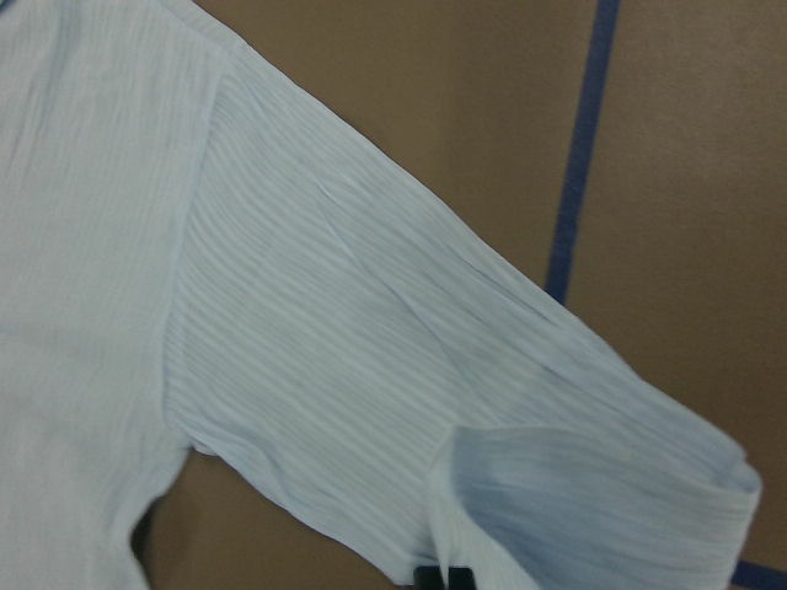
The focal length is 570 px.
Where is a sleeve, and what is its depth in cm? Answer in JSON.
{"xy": [362, 357], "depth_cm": 27.2}
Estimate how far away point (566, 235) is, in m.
0.253
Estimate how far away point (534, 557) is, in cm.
23.3
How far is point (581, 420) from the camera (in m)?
0.237
